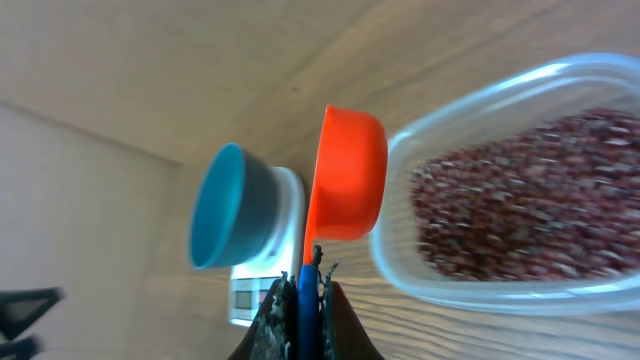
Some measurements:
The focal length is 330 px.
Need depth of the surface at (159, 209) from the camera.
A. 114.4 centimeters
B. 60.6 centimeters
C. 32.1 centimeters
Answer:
A. 114.4 centimeters
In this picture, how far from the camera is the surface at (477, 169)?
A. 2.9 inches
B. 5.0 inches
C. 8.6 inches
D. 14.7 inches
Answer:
C. 8.6 inches
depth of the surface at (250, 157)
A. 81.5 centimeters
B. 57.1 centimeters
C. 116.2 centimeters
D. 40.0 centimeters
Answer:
D. 40.0 centimeters
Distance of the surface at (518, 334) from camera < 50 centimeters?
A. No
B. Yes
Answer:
B. Yes
